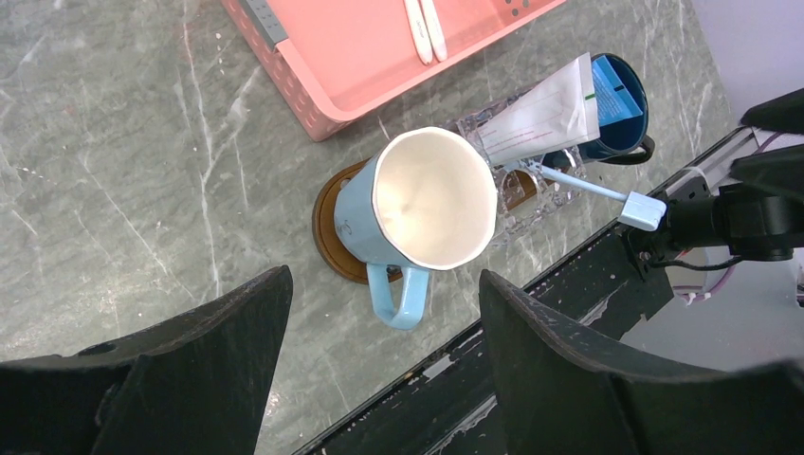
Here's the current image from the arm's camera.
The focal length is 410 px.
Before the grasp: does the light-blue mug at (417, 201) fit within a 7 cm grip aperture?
No.
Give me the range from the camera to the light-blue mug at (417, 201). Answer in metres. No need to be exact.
Estimated at 0.30 m.
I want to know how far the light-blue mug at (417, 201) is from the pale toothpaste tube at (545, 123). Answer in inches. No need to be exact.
Somewhere around 4 in.
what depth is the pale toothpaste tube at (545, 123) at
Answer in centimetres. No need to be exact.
Estimated at 25 cm.
